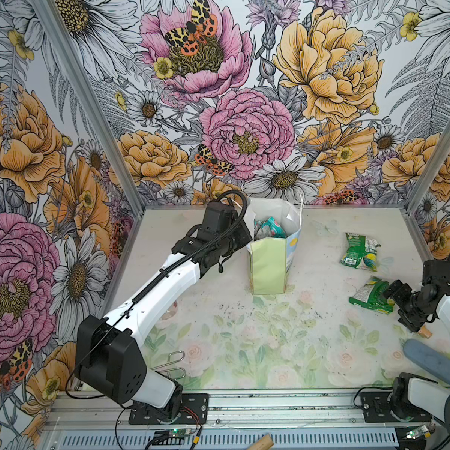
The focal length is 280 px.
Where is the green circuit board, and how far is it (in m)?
(174, 432), 0.720 m
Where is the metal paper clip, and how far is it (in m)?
(161, 367), 0.828 m
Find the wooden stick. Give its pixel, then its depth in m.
(266, 443), 0.692 m
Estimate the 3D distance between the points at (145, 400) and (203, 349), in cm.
30.4
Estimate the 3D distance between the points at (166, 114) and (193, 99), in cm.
11.1
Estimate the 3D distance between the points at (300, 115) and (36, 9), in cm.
75.0
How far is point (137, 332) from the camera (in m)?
0.439
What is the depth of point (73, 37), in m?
0.789
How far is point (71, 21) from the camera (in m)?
0.757
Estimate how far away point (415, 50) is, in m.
0.820
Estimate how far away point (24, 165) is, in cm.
67.1
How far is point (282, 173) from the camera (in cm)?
114.9
